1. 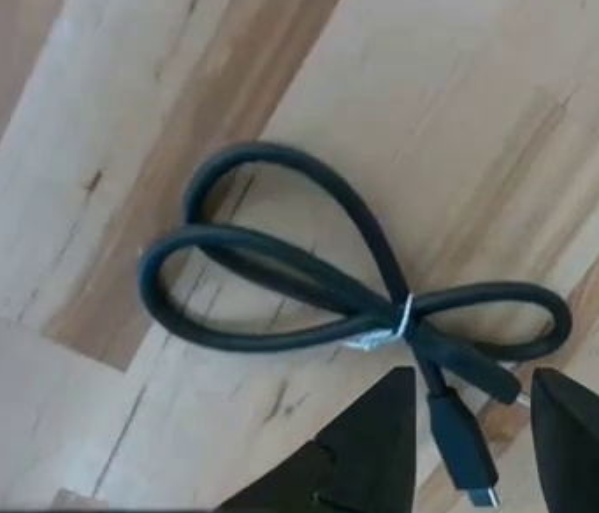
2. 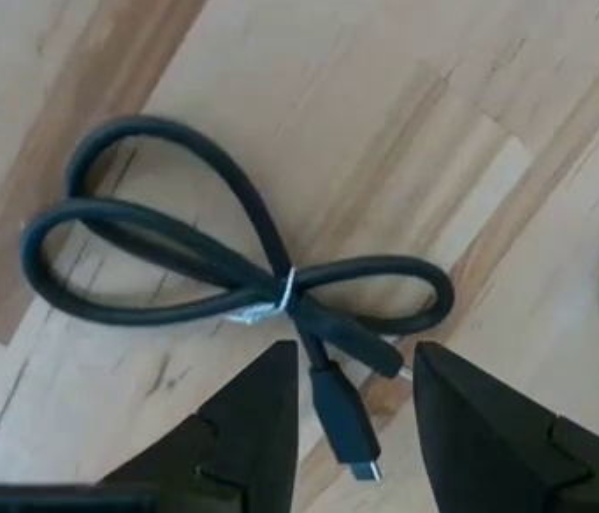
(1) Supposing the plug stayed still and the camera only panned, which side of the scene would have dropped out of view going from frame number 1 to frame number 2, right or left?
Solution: left
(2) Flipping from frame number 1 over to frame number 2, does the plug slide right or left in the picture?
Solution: left
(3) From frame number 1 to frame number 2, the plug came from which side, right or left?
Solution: right
